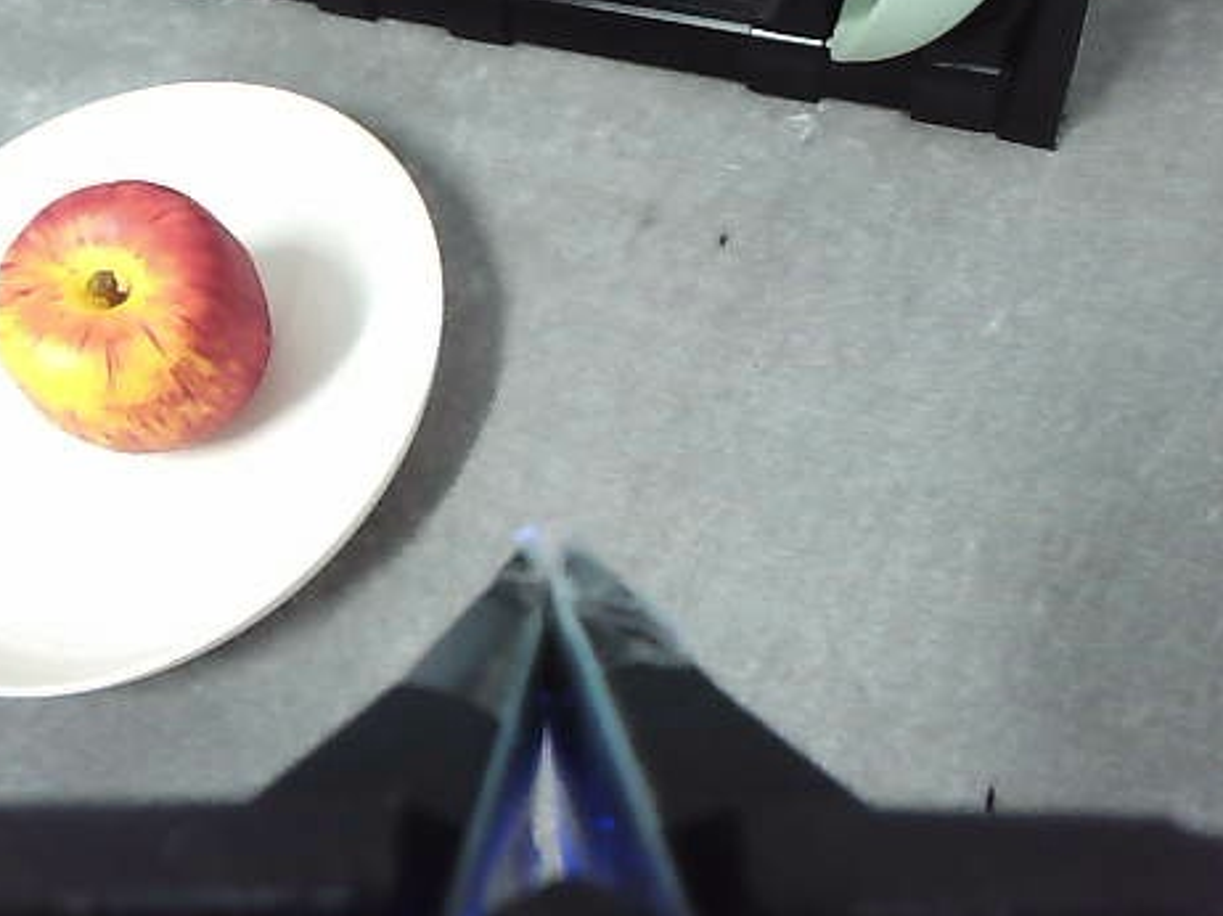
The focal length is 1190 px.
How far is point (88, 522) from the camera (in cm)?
34.7
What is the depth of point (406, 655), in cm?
31.6
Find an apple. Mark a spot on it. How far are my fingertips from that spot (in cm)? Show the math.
Where the fingertips would meet: at (549, 573), depth ~ 13.4 cm
Apple: at (133, 319), depth ~ 30.8 cm
Ahead = object depth - fingertip depth = 30.8 - 13.4 = 17.4 cm
Right of the fingertips ~ -10.7 cm
Down from the fingertips ~ -3.2 cm
Distance = sqrt(ahead**2 + right**2 + down**2) = sqrt(17.4**2 + (-10.7)**2 + (-3.2)**2) = 20.7 cm
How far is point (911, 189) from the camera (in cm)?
34.9
